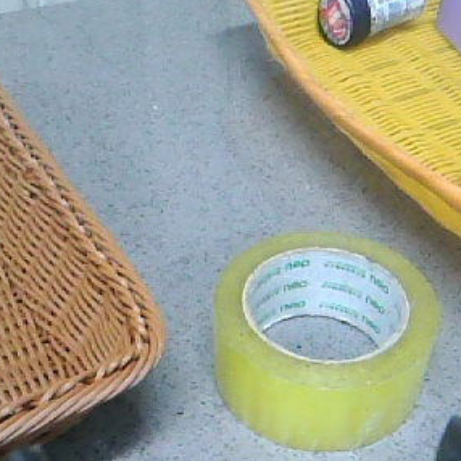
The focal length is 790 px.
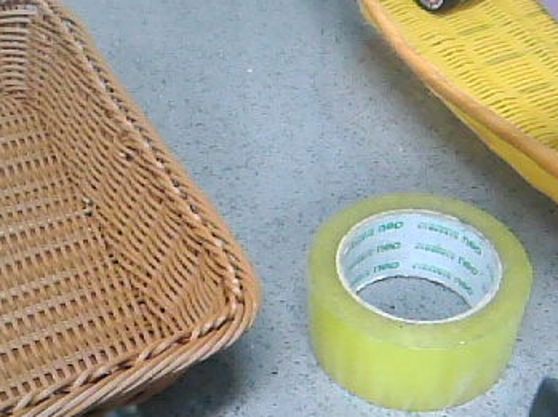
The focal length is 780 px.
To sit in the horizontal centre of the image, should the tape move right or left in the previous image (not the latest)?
left

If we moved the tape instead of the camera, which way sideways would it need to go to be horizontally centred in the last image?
left

